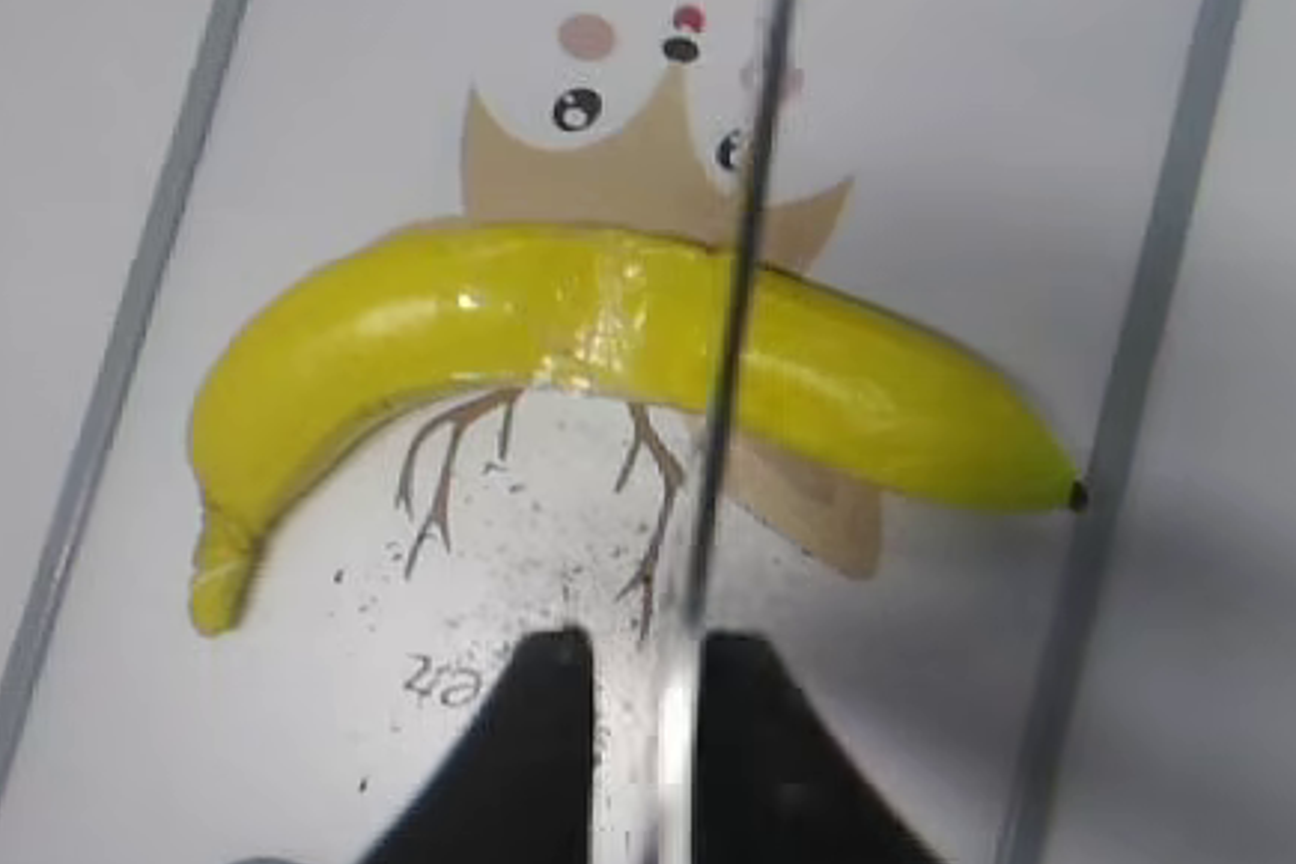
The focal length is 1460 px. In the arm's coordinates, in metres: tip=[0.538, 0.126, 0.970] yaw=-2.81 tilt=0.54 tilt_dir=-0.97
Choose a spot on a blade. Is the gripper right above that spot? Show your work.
Blade: at (659, 835)
Going straight down, the gripper lands at: (775, 661)
Gap right in the picture: about -0.024 m
Gap up in the picture: about -0.036 m
Picture right, in the arm's axes = (cos(yaw), sin(yaw)) = (cos(-2.81), sin(-2.81)) = (-0.946, -0.326)
Picture up, in the arm's axes = (-sin(yaw), cos(yaw)) = (0.326, -0.946)
Move = gap right * picture right + gap up * picture up = -0.024 * (-0.946, -0.326) + (-0.036) * (0.326, -0.946) = (0.011, 0.042) m
Target = tip + move = (0.538, 0.126) + (0.011, 0.042) = (0.549, 0.168) m
Length of the move = sqrt(0.011^2 + 0.042^2) = 0.043 m
Lined up (within 0.02 m)? 0.043 >= 0.02, so no
